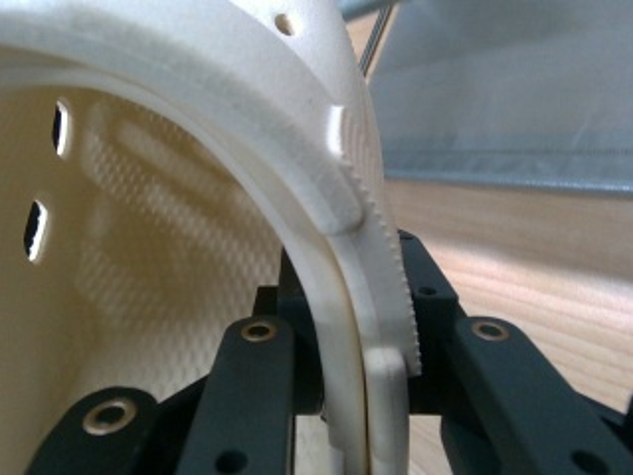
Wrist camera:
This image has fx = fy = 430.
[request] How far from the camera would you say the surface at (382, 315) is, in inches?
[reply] Close to 2.7in.
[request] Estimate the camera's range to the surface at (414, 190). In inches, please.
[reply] 15.7in, roughly.
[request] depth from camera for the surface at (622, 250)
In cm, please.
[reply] The surface at (622, 250) sits about 25.4cm away.
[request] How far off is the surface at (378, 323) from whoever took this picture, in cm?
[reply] About 7.0cm from the camera.
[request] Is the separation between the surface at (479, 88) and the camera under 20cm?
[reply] Nope
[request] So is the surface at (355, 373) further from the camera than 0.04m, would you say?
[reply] Yep
